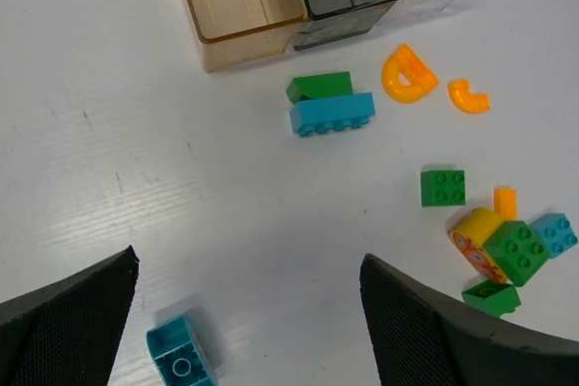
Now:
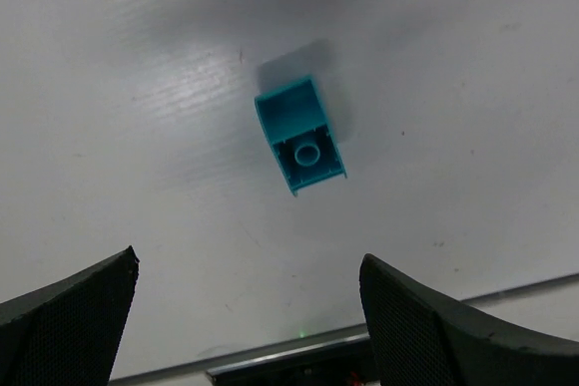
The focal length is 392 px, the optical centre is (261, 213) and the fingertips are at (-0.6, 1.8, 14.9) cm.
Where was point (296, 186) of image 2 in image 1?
out of view
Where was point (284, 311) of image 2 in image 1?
out of view
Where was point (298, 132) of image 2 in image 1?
[171, 348]
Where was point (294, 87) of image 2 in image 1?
[173, 322]
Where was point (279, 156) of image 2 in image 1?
[160, 368]
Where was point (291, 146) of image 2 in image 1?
[170, 361]
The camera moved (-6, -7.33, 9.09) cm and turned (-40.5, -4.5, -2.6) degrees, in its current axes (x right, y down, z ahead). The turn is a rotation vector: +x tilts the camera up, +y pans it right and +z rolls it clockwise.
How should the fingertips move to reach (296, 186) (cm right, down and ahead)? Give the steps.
Same point in image 1: out of view, so can't triangulate
Estimated depth ≈ 21.4 cm
Right of the camera = (x - centre x) · depth / focal length = (296 - 261) · 21.4 / 392 = 1.9 cm
Down from the camera = (y - centre y) · depth / focal length = (186 - 213) · 21.4 / 392 = -1.5 cm
From the fingertips = (right, down, depth) - fingertips = (1.9, -1.5, 21.4) - (-0.6, 1.8, 14.9) = (2.5, -3.3, 6.5) cm
Between the fingers? no
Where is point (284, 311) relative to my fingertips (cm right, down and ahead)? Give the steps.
Same point in image 1: out of view, so can't triangulate
Estimated depth ≈ 35.3 cm
Right of the camera = (x - centre x) · depth / focal length = (284 - 261) · 35.3 / 392 = 2.1 cm
Down from the camera = (y - centre y) · depth / focal length = (311 - 213) · 35.3 / 392 = 8.8 cm
From the fingertips = (right, down, depth) - fingertips = (2.1, 8.8, 35.3) - (-0.6, 1.8, 14.9) = (2.7, 7.0, 20.4) cm
Between the fingers? no
